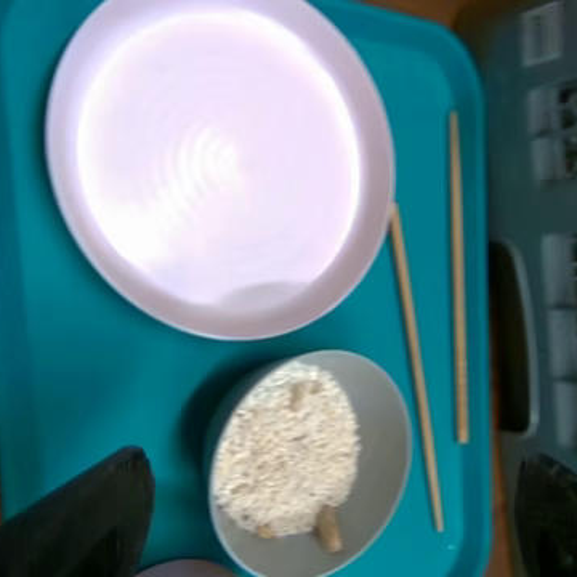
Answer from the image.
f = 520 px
To place the teal tray near x=104, y=382 at the bowl near x=379, y=486, the robot would have to move it horizontally to the right in the image.
Since the bowl near x=379, y=486 won't move, the pink plate near x=218, y=137 must go to the right in the image to meet it.
the on-screen vertical direction for getting the pink plate near x=218, y=137 to the teal tray near x=104, y=382 is down
